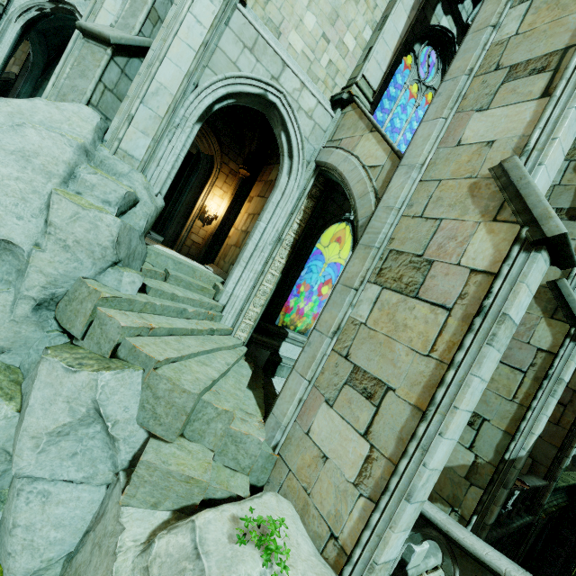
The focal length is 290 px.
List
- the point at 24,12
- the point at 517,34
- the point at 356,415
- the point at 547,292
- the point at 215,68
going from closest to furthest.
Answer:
the point at 356,415, the point at 517,34, the point at 215,68, the point at 547,292, the point at 24,12

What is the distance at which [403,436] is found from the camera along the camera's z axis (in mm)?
3684

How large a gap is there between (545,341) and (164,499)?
789 cm

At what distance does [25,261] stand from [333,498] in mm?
5865

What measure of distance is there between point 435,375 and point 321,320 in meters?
2.17

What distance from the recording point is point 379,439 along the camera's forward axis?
389 centimetres

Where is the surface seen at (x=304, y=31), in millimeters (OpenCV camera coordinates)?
(423, -6528, 7316)

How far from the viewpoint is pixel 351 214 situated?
381 inches

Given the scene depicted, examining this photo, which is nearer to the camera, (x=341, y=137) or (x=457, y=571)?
(x=457, y=571)

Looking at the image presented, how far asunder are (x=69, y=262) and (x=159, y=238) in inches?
476

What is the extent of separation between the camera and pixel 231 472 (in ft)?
15.6

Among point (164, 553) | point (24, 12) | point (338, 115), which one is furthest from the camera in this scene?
point (24, 12)

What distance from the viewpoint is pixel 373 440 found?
394 centimetres

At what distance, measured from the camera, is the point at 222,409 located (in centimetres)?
474

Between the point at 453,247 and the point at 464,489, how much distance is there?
568 centimetres

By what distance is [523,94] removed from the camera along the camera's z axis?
423 centimetres

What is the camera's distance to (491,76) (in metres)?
4.76

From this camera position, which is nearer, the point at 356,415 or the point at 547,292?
the point at 356,415

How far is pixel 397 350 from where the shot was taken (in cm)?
418

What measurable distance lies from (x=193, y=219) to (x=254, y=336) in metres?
6.63

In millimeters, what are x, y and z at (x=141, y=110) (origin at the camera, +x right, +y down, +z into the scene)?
(-2815, -3421, 5543)

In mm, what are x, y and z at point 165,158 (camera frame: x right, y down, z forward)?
(-2611, -2745, 6121)
